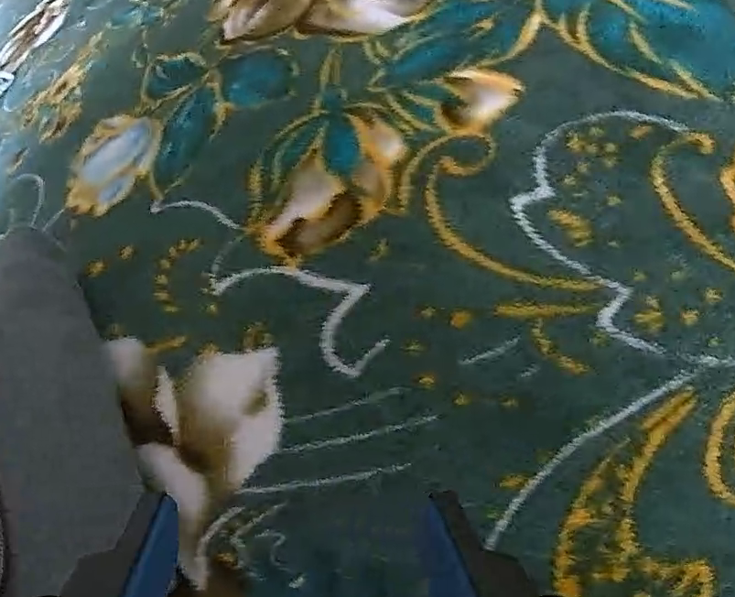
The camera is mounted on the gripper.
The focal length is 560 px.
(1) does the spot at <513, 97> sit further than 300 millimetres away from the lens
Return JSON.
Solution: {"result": false}
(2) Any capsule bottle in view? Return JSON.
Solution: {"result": false}
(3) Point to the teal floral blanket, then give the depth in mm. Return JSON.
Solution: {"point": [618, 244], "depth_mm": 140}
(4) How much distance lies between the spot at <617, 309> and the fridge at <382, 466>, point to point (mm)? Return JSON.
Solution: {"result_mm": null}
